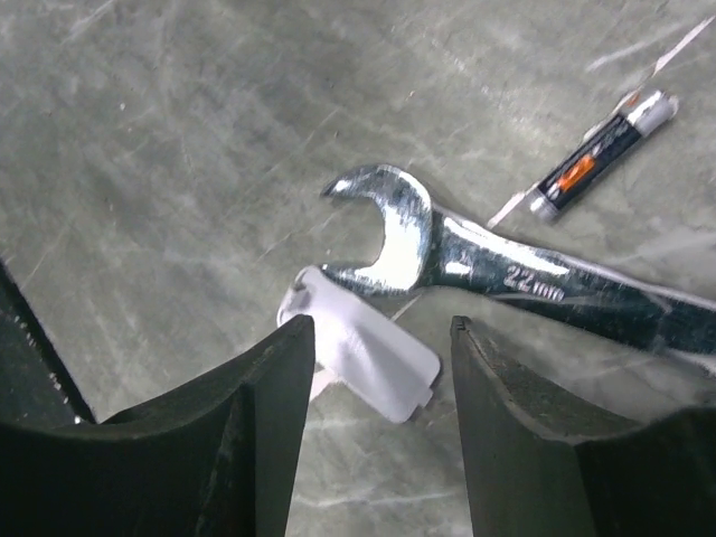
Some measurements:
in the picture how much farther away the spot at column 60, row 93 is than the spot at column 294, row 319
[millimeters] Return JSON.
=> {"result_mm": 95}
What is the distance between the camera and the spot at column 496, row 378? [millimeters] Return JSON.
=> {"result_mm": 91}
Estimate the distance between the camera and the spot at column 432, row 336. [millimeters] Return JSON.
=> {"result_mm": 157}
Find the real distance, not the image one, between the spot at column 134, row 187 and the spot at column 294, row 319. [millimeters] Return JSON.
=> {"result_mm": 119}
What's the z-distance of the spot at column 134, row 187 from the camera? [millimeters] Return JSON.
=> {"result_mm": 218}
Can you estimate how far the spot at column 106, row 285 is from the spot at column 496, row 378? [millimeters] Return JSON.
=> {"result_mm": 199}
